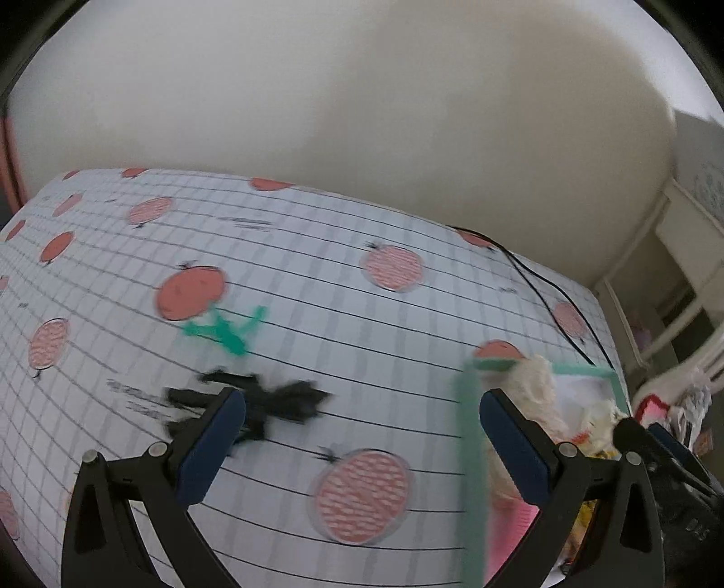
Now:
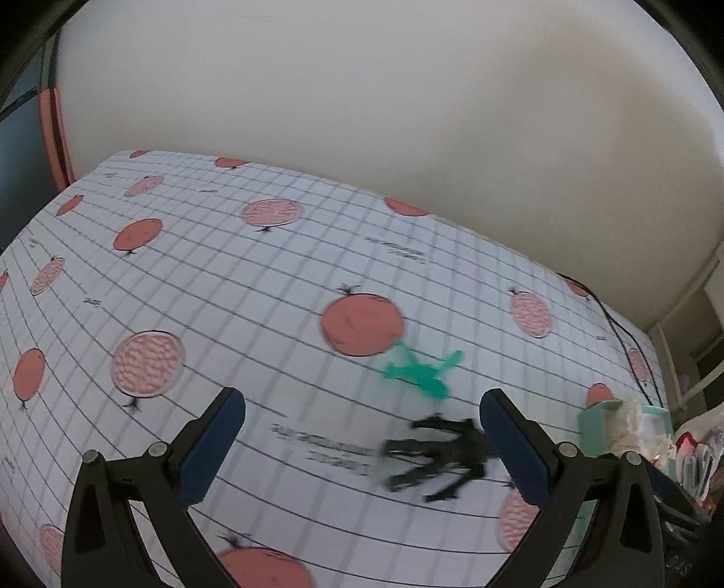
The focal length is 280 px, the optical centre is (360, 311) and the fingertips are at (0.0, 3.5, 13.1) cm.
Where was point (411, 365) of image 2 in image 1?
[216, 323]
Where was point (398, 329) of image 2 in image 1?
[218, 293]
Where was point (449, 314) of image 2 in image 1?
[277, 275]
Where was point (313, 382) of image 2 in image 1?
[140, 345]
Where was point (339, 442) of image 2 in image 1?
[150, 394]
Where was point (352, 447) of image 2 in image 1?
[158, 399]
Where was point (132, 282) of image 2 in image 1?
[47, 285]
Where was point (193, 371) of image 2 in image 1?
[71, 344]
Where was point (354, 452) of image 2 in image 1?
[159, 403]
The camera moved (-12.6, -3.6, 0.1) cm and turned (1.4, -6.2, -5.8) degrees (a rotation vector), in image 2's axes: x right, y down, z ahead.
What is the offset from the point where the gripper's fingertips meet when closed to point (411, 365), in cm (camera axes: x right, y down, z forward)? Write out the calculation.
Match in image 1: (216, 323)
Lens distortion: too large to triangulate
Depth by eye ≈ 20.2 cm
Right of the camera = (x − centre x) × depth / focal length = (411 − 360) × 20.2 / 280 = 3.7 cm
Down from the camera = (y − centre y) × depth / focal length = (365 − 311) × 20.2 / 280 = 3.9 cm
Offset = (right, down, depth) − fingertips = (3.7, 3.9, 20.2) − (0.0, 3.5, 13.1) = (3.7, 0.4, 7.1) cm
Between the fingers? no
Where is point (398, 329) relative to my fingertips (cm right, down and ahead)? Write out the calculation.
Match in image 1: (218, 293)
Lens distortion: too large to triangulate
Depth by eye ≈ 22.8 cm
Right of the camera = (x − centre x) × depth / focal length = (398 − 360) × 22.8 / 280 = 3.1 cm
Down from the camera = (y − centre y) × depth / focal length = (329 − 311) × 22.8 / 280 = 1.5 cm
Offset = (right, down, depth) − fingertips = (3.1, 1.5, 22.8) − (0.0, 3.5, 13.1) = (3.1, -2.0, 9.7) cm
Between the fingers? no
